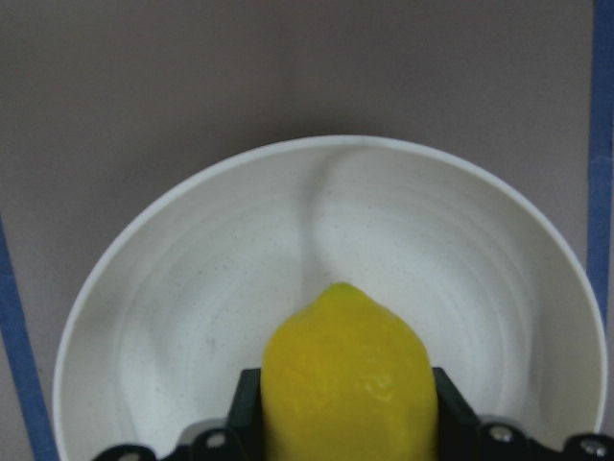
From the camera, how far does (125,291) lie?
155 millimetres

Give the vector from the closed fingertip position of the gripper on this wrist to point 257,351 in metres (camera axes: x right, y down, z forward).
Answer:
(-0.032, -0.010, 0.016)

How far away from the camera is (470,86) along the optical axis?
165 mm

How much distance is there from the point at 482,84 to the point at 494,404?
0.130 meters

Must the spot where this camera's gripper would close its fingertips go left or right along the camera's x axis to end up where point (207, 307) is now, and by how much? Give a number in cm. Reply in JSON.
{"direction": "left", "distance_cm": 5.0}

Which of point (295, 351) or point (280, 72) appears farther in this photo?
point (280, 72)

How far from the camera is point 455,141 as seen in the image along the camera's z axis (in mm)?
168

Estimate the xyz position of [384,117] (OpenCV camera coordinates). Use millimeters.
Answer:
(28, -42, 165)

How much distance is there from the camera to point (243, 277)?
169 mm

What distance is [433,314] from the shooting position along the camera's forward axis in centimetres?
17.8

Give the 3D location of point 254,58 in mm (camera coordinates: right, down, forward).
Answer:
(-19, -61, 157)

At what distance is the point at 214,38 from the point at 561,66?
5.02 inches

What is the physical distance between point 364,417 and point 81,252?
0.119m

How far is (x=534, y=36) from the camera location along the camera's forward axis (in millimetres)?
162

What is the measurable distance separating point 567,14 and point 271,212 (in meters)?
0.130

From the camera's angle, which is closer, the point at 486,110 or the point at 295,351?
the point at 295,351

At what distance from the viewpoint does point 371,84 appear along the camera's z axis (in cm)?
16.2

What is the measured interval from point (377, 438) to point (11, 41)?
173 millimetres

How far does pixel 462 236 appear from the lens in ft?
0.548

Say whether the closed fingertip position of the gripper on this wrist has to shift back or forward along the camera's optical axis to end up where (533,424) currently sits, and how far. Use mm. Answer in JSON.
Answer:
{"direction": "forward", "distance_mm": 23}

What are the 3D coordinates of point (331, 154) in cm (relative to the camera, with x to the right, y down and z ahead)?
(0.7, -2.5, 14.5)

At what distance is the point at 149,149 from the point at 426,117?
10.2cm

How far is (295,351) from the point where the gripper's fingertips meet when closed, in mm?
38

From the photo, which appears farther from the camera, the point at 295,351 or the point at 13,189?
the point at 13,189

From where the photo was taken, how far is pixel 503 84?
6.50 inches
